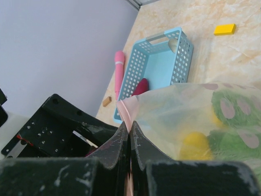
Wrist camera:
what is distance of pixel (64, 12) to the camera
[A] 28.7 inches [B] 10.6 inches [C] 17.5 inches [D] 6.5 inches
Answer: A
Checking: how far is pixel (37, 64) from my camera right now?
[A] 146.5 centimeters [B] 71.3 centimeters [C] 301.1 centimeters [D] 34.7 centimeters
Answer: B
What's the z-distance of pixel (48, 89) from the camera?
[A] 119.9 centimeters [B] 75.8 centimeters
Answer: B
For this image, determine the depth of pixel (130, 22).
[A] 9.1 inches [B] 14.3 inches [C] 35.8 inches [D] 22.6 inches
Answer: C
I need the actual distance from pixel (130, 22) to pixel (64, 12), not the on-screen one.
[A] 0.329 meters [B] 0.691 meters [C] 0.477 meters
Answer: A
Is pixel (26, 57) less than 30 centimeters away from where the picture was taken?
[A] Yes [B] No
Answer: B
